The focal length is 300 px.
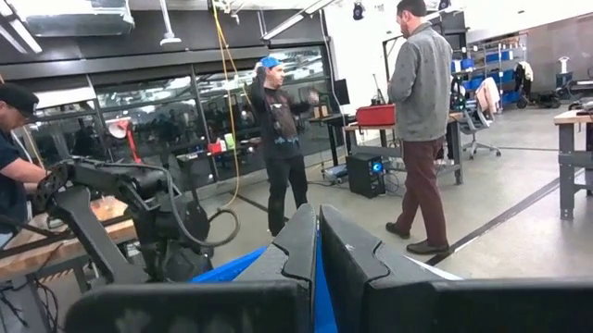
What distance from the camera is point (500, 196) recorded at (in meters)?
3.050

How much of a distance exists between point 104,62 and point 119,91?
0.443m

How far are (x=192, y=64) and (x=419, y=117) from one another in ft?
13.539

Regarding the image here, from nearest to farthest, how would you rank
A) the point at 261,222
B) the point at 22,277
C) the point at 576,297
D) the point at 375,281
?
the point at 576,297, the point at 375,281, the point at 22,277, the point at 261,222

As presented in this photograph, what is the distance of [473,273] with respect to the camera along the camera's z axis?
6.567 ft

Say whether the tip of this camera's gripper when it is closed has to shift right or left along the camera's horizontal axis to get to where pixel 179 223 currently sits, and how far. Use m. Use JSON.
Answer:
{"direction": "left", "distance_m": 0.191}

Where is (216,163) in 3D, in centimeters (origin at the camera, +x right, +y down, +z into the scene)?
(-129.3, -1.6, 496.4)

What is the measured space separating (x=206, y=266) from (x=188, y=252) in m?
0.044

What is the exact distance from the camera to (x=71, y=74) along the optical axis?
433.7 centimetres

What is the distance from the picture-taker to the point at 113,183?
514 millimetres

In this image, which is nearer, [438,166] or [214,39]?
[438,166]

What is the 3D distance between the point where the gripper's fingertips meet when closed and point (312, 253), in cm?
4.1

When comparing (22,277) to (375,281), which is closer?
(375,281)

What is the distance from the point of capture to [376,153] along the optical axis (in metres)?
3.763

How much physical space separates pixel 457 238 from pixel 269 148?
1.727 m

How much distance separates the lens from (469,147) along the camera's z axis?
15.306ft

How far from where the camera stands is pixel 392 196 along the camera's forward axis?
355.4 centimetres

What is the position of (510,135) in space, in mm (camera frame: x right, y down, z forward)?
(3687, -491, 5126)

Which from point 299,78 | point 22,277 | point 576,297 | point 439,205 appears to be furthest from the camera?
point 299,78

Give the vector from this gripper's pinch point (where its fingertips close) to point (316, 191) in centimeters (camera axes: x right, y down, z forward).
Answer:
(29.1, 37.8, 423.4)

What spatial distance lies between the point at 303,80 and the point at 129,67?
2.890m

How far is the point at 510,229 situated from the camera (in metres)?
2.433

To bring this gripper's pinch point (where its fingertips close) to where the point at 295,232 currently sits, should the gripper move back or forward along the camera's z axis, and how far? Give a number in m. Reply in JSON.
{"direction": "back", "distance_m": 0.028}

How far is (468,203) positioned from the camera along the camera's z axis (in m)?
3.031

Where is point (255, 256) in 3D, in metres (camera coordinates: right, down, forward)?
(-0.070, 0.162, 0.528)

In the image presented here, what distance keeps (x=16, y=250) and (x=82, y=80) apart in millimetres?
3843

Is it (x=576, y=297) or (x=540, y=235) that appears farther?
(x=540, y=235)
